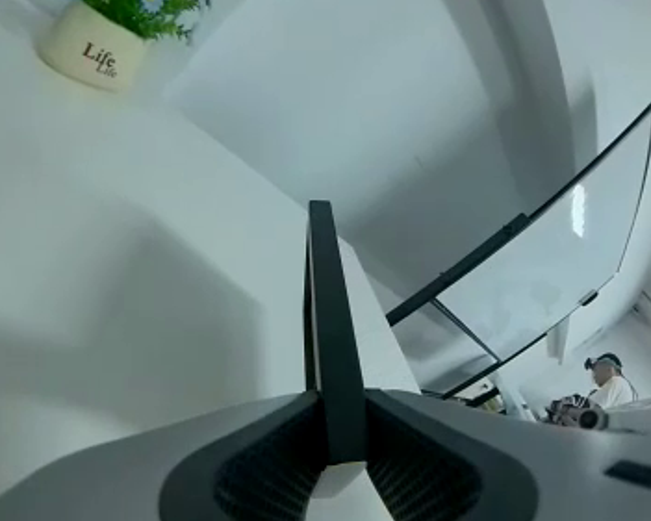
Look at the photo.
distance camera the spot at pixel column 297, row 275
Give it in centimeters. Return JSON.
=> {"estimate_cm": 37.5}
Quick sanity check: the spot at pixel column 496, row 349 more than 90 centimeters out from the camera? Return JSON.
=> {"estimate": true}
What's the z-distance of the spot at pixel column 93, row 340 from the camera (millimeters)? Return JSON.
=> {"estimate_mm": 127}
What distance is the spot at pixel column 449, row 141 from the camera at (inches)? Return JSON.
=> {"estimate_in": 29.3}
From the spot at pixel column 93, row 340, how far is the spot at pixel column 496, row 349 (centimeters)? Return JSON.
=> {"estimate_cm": 151.3}
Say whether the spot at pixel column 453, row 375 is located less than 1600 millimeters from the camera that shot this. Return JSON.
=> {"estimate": false}
